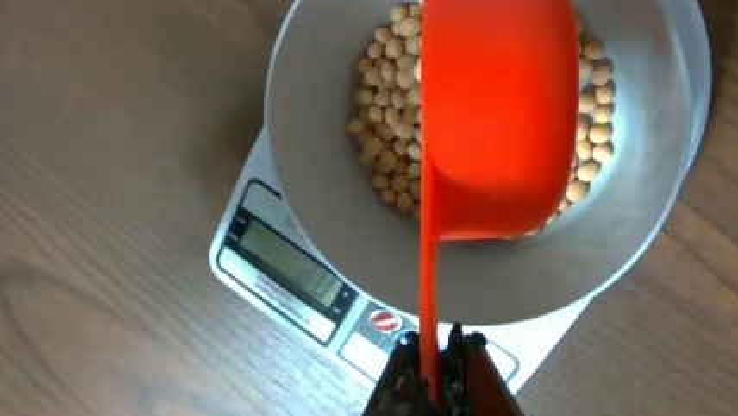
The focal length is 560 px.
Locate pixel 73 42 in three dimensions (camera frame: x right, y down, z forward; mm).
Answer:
(-149, -84, 294)

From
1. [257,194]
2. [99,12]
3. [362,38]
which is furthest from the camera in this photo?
[99,12]

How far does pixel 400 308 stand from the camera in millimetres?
170

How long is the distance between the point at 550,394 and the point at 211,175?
19.2 centimetres

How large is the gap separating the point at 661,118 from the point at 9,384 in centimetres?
39.9

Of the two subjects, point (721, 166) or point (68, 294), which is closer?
point (721, 166)

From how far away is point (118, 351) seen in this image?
334mm

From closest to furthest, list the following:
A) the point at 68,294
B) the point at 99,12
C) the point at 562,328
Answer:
the point at 562,328 < the point at 99,12 < the point at 68,294

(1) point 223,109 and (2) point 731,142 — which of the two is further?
(1) point 223,109

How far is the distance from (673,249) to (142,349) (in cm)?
27.9

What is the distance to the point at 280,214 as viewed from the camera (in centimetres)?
25.1

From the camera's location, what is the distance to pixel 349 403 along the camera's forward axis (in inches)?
11.38

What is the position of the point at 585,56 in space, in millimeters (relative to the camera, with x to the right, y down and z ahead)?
(69, -48, 170)

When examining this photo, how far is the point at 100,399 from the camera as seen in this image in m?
0.348

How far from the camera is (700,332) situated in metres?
0.221

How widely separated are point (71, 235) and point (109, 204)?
3.4cm

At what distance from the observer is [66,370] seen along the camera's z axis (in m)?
0.352

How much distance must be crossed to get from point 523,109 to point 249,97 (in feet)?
0.639

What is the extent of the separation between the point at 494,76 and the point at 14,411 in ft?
1.313

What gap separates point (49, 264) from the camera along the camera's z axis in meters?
0.337

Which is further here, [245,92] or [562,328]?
[245,92]

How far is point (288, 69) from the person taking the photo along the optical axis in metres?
0.171

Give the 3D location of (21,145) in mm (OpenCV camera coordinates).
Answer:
(-189, -34, 322)
